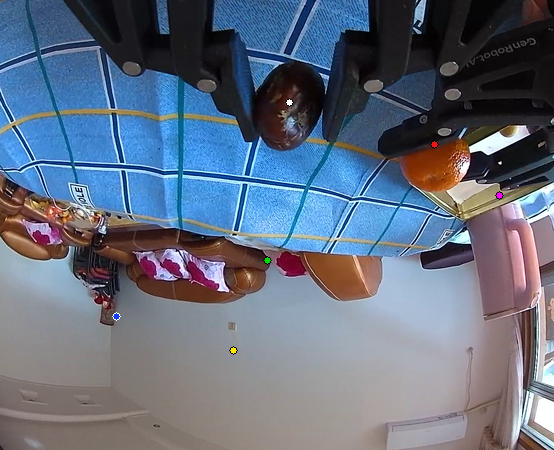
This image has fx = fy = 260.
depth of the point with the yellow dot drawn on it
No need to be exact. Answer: 265 centimeters.
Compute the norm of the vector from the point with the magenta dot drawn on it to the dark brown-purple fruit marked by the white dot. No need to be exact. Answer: 37 centimeters.
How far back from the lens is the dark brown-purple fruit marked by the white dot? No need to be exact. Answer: 9 centimeters.
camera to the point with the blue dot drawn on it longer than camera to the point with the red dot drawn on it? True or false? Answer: True.
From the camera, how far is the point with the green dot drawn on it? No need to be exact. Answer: 256 centimeters.
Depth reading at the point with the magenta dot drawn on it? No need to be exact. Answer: 27 centimeters.
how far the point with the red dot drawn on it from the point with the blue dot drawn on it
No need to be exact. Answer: 475 centimeters.
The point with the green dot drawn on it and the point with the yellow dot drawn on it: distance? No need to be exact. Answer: 116 centimeters.
